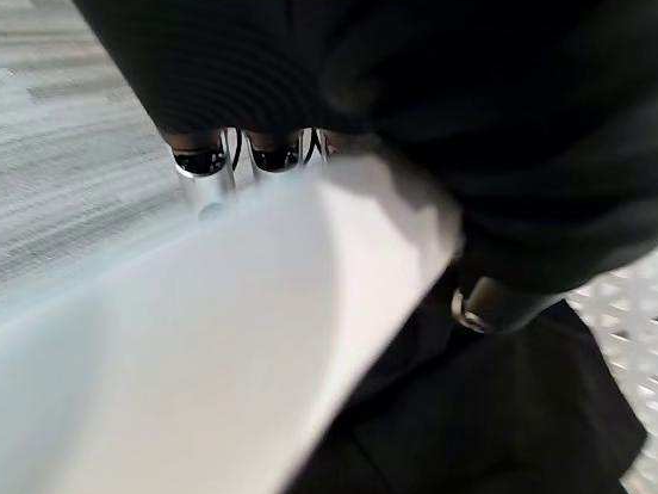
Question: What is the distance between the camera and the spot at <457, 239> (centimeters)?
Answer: I'd say 8.7 cm.

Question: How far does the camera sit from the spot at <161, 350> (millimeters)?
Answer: That's 62 mm.

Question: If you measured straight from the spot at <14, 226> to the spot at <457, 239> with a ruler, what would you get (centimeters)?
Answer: Around 80.1 cm, point to point.

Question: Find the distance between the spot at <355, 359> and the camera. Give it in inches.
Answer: About 3.0 in.

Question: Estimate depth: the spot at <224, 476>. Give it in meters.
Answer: Close to 0.059 m.

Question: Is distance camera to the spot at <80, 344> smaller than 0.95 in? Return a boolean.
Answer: False

